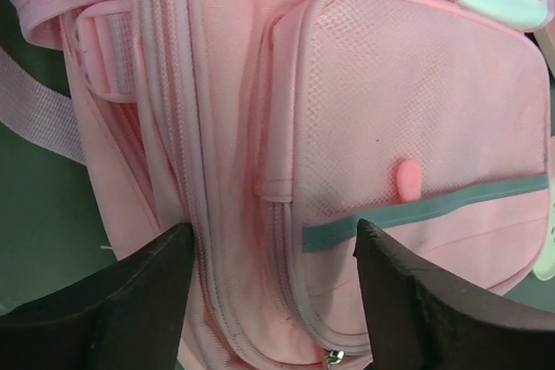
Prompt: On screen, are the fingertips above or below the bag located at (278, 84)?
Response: Below.

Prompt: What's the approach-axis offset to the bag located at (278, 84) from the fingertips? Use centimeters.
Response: About 2.6 centimeters.

